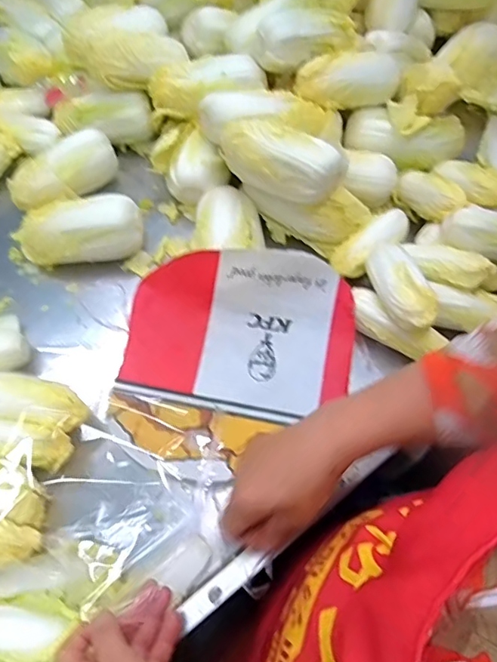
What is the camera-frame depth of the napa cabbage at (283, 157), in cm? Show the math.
Edge pixels: (221, 134), (340, 182)
True size across the line of sight ≈ 14.7 cm
Size in the image = √((340 − 221)² + (182 − 134)²) = 128 px
Focal length ≈ 520 px
Distance from the camera = focal length × true size ÷ size in the image = 520 × 14.7 ÷ 128 = 59.7 cm
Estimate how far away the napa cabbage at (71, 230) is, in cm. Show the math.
Edge pixels: (13, 238), (143, 222)
True size across the line of sight ≈ 16.1 cm
Size in the image = √((143 − 13)² + (238 − 222)²) = 131 px
Distance from the camera = focal length × true size ÷ size in the image = 520 × 16.1 ÷ 131 = 63.9 cm
